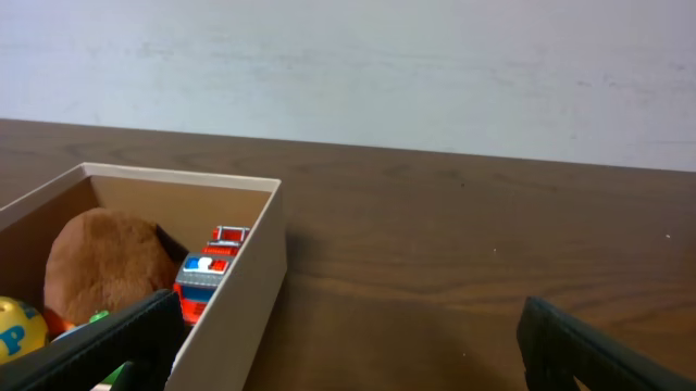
Where is the lettered ball left-right relative to the gripper fingers, and how far?
(A) 19 centimetres left (B) 19 centimetres right
(A)
What is the depth gap between the gripper fingertips and the lettered ball, along the approach direction only?
(A) 5 centimetres (B) 8 centimetres (C) 15 centimetres (D) 28 centimetres
(B)
